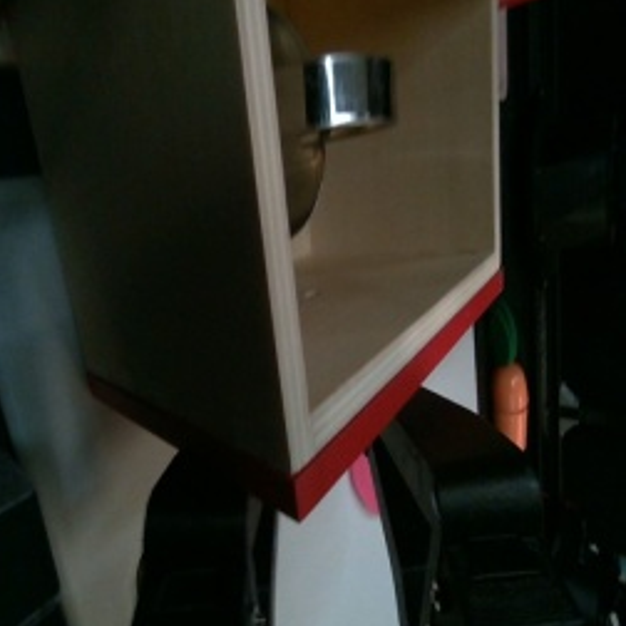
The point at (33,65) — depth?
0.086 metres

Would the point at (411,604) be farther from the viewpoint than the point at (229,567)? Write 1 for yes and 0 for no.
1

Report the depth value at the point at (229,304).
0.063 metres

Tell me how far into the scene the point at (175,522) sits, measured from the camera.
0.070 metres

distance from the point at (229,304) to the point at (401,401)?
0.044 metres

